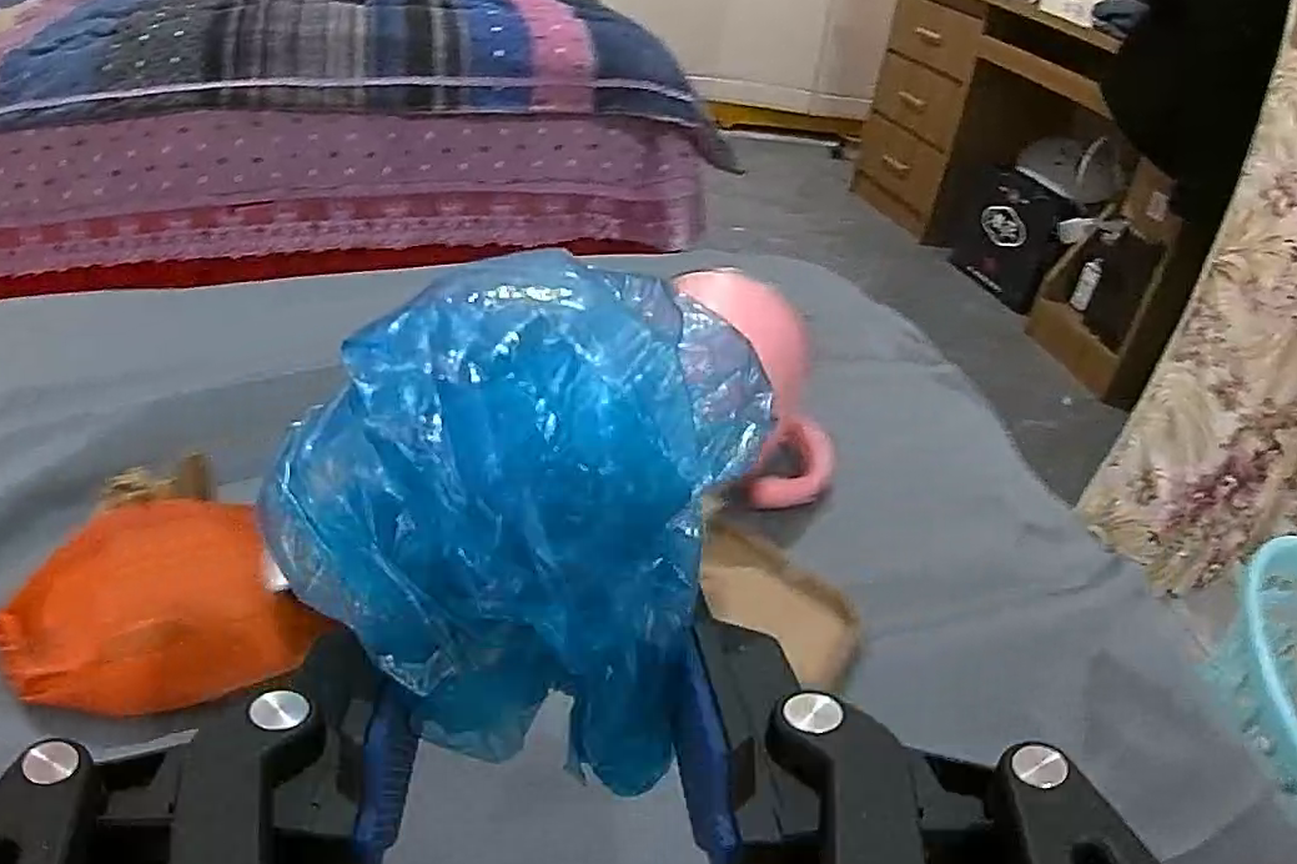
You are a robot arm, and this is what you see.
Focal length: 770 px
In image coordinates, is the orange cloth seen at x=145, y=622 located right or left of the crumpled blue plastic bag seen at x=519, y=485? Answer: Left.
Does the crumpled blue plastic bag seen at x=519, y=485 have a width smaller than 2.1 cm? Answer: No.
To place the crumpled blue plastic bag seen at x=519, y=485 at the orange cloth seen at x=145, y=622, would a person move it down or up in the picture? Answer: Down.
Against the crumpled blue plastic bag seen at x=519, y=485 as a reference, what is the depth of the orange cloth seen at x=145, y=622 relative to the camera? Answer farther or closer. Answer: Farther.
